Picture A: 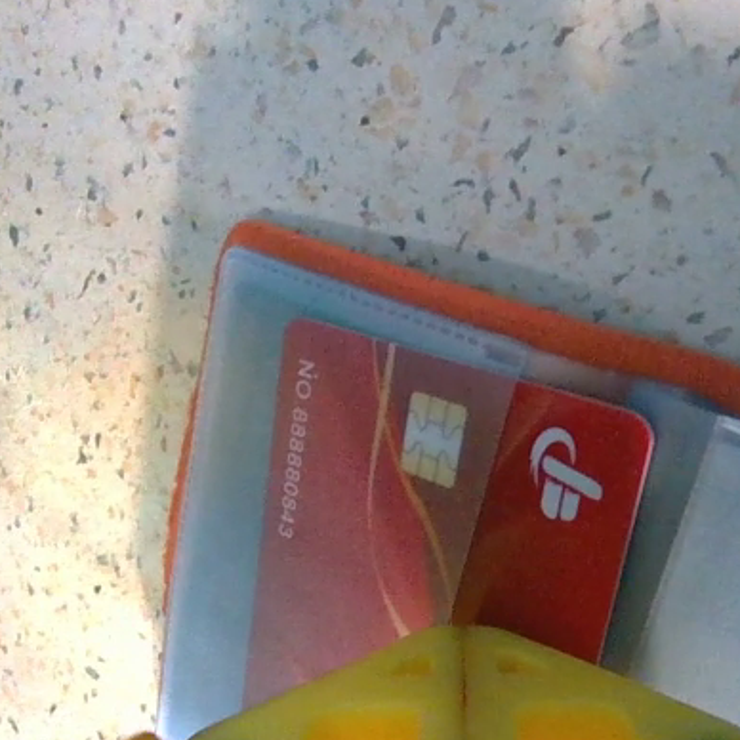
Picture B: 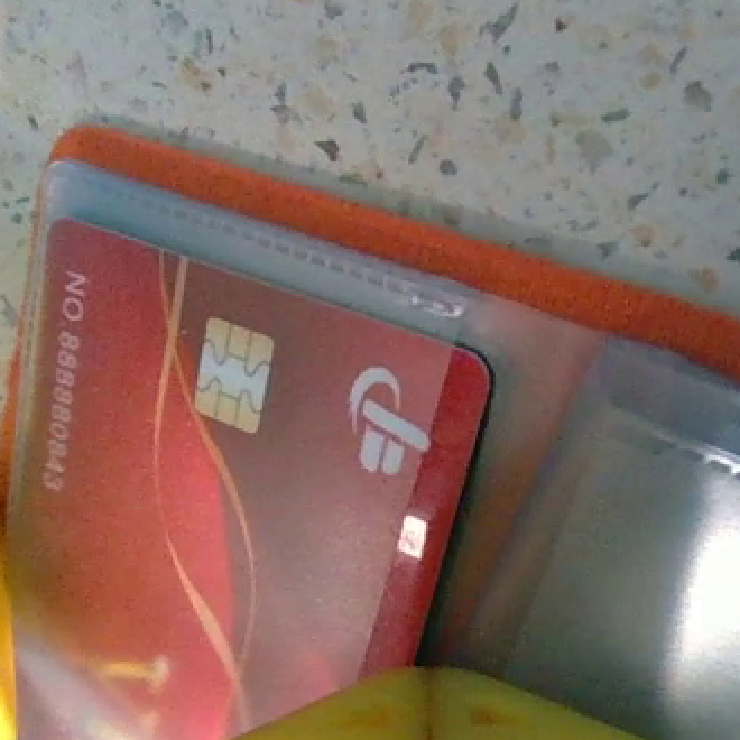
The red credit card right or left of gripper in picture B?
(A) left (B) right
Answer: A
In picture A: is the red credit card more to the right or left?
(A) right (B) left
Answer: A
